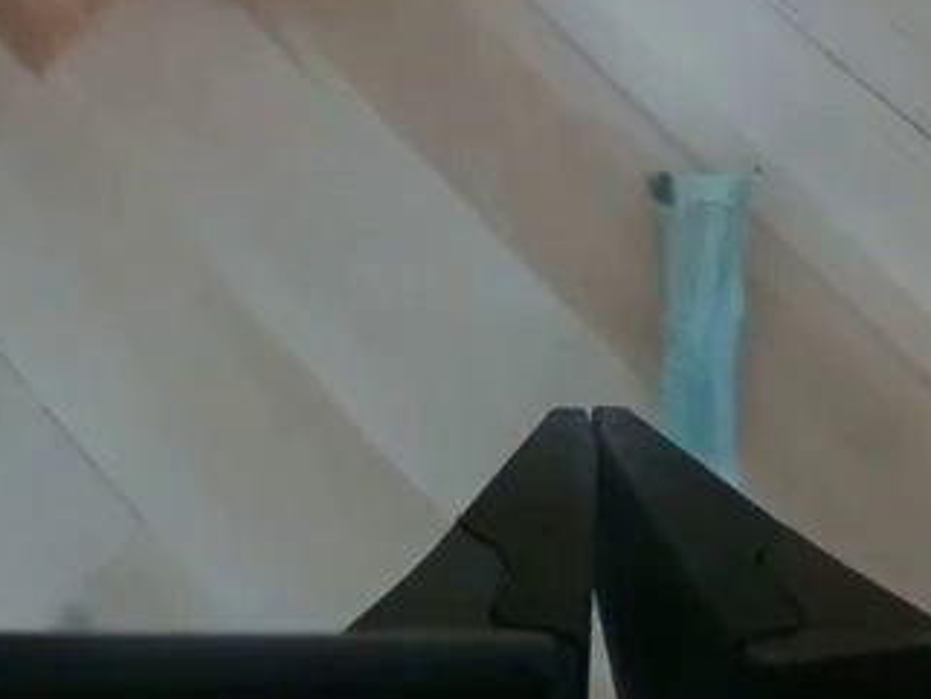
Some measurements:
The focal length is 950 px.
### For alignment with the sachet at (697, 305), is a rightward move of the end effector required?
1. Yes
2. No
1

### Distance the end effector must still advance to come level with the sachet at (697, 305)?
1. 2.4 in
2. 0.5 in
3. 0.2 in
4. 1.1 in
1

